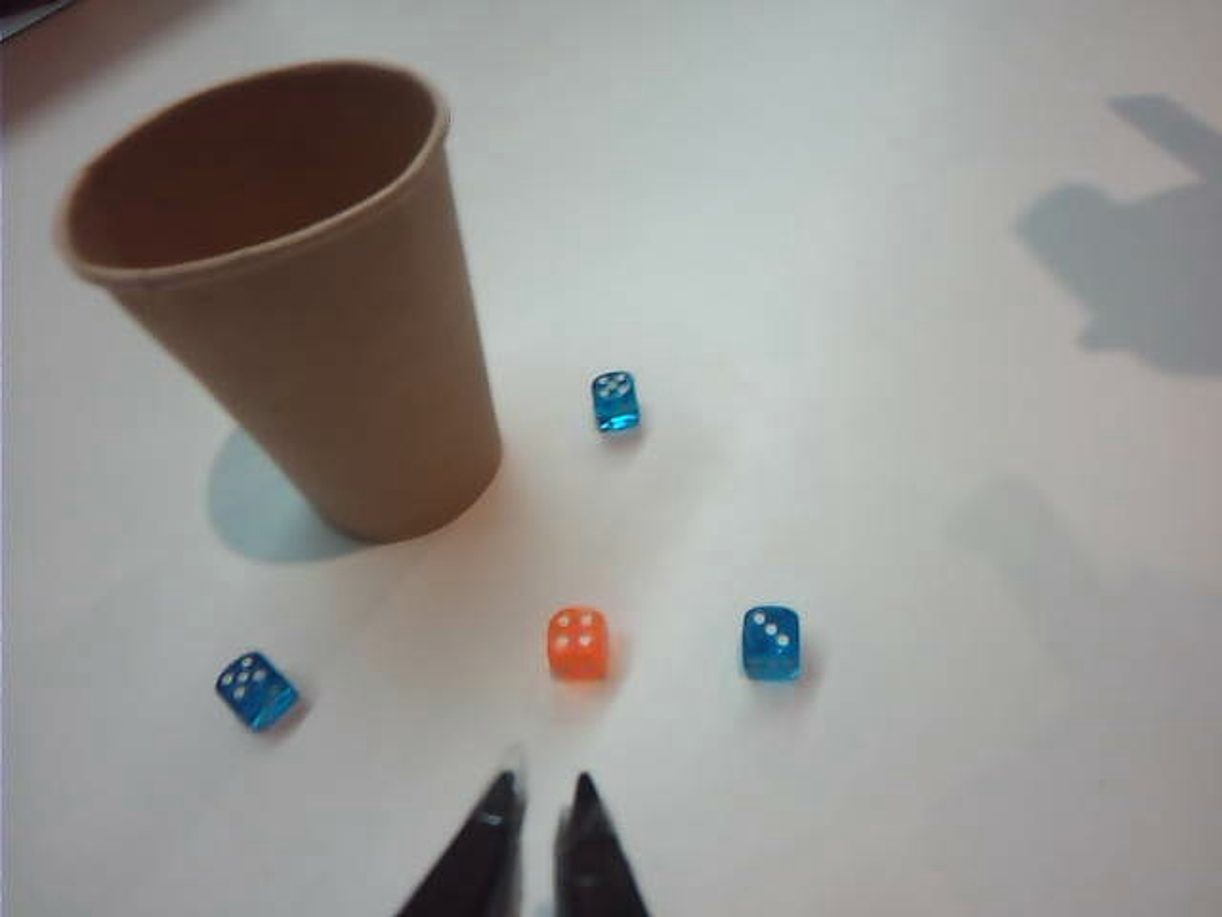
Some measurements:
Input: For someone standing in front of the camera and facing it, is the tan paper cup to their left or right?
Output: right
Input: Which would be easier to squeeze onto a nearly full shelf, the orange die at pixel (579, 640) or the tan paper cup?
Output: the orange die
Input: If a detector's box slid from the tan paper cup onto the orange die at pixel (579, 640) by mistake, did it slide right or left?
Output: right
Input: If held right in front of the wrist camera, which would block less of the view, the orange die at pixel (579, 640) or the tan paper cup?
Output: the orange die
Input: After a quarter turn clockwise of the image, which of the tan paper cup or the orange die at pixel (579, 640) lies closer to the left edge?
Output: the orange die
